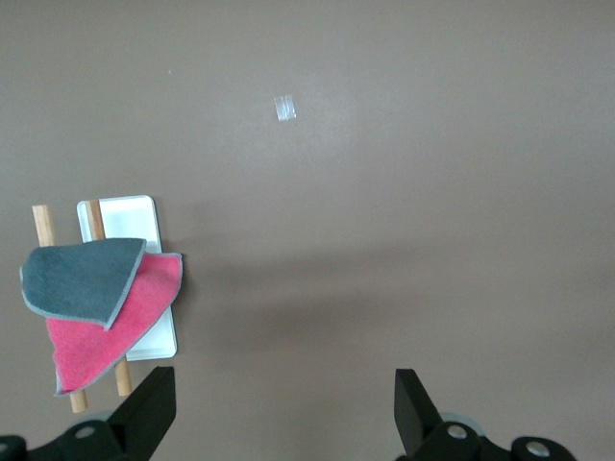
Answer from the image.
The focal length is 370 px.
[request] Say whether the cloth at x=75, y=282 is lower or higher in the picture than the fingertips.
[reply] higher
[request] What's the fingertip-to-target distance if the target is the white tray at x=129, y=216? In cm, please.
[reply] about 44.1cm
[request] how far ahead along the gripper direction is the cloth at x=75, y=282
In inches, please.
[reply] about 9.5in
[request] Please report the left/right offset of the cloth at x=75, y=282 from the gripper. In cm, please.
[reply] left by 24.9cm
